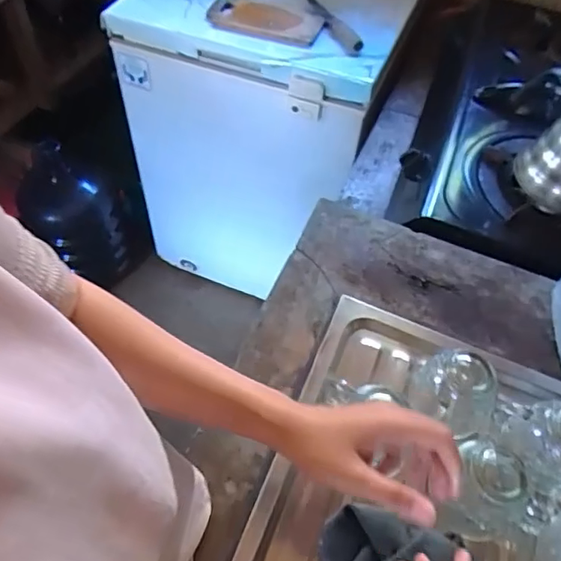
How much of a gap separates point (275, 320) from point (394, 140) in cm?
54.0

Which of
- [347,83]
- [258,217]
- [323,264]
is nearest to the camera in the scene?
[323,264]

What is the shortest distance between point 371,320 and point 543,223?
353mm

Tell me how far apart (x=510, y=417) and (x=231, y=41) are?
850 millimetres

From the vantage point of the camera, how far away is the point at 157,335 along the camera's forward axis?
1.414 ft

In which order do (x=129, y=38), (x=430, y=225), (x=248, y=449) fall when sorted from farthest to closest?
(x=129, y=38) → (x=430, y=225) → (x=248, y=449)

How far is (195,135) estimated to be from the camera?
1.228m

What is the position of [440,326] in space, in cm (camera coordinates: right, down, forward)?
(19.0, 5.5, 63.8)

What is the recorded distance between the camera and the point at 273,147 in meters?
1.133

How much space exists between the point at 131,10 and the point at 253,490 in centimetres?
99.9

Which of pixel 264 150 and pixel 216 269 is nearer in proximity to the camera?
pixel 264 150

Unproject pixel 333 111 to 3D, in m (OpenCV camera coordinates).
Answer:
(0.104, -0.331, 1.017)

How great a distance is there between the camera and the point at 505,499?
18.22 inches

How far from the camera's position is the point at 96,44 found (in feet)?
4.692

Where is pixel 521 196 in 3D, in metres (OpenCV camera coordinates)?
(0.376, -0.132, 0.825)

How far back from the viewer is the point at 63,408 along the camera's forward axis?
244 mm

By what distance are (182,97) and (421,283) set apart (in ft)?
2.441

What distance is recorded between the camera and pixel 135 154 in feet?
4.583

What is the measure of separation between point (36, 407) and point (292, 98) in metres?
0.916

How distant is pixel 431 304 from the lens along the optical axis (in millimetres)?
661

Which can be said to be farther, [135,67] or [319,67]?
[135,67]

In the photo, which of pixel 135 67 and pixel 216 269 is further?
pixel 216 269

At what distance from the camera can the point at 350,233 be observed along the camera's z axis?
70.8cm
